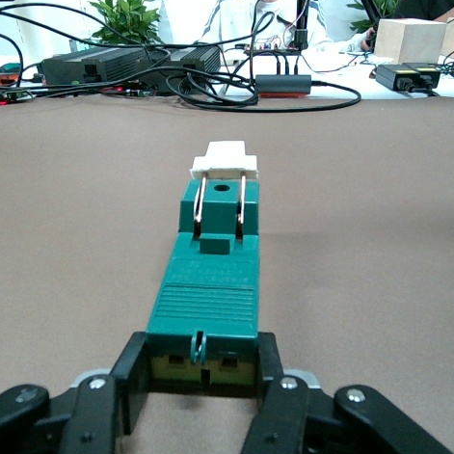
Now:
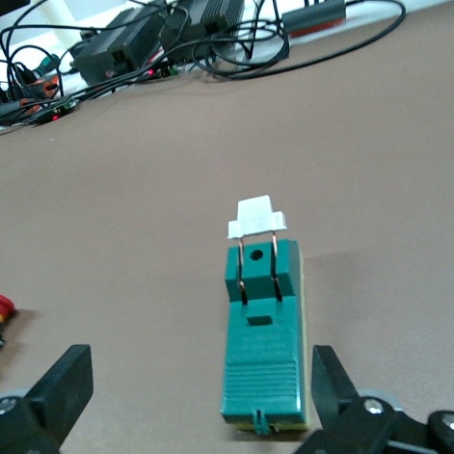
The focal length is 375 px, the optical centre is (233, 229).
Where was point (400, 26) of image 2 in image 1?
[356, 105]
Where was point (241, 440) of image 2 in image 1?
[160, 391]
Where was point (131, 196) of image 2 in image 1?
[71, 166]
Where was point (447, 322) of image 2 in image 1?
[413, 297]
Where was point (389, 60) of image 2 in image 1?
[348, 121]
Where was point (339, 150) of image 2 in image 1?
[301, 165]
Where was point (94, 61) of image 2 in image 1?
[64, 67]
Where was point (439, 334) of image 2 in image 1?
[405, 306]
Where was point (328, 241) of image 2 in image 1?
[286, 223]
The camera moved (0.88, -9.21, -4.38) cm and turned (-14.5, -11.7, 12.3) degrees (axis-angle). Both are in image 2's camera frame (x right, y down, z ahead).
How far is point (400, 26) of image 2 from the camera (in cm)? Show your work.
Same point in image 1: (356, 105)
Lens distortion: small
With the camera's turn undone = (356, 105) rotated by (14.5, 11.7, -12.3) degrees = (425, -72)
Disparity in y = -72 - 26 = -98 px
Pixels from centre = -72 - 229 = -301 px
Depth = (focal length × move down - pixels from centre × move ahead) / disparity = (375 × (-9.21) - (-301) × (-4.38)) / (-98) = (-3453.75 - 1318.38) / (-98) = -4772.13 / (-98) = 48.7 cm
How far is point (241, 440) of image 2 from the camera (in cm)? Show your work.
Same point in image 1: (160, 391)
Lens distortion: small
With the camera's turn undone = (160, 391) rotated by (14.5, 11.7, -12.3) degrees = (263, 290)
Disparity in y = 290 - 440 = -150 px
Pixels from centre = 290 - 229 = 61 px
Depth = (focal length × move down - pixels from centre × move ahead) / disparity = (375 × (-9.21) - 61 × (-4.38)) / (-150) = (-3453.75 - (-267.18)) / (-150) = -3186.57 / (-150) = 21.2 cm
